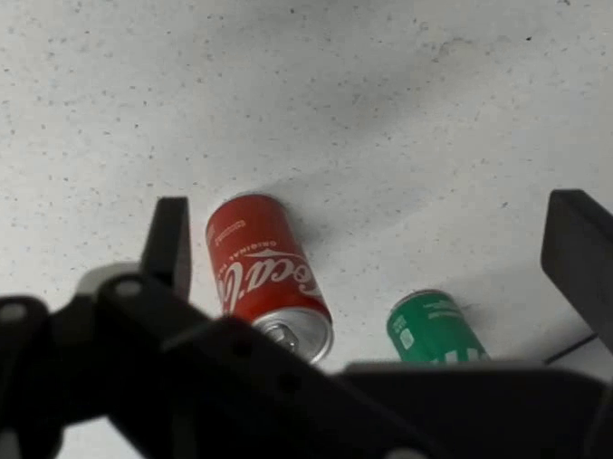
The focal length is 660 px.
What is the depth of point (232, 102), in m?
0.388
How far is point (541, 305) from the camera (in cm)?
53.9
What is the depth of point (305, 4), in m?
0.365
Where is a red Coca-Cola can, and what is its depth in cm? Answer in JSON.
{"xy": [266, 283], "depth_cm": 35.0}
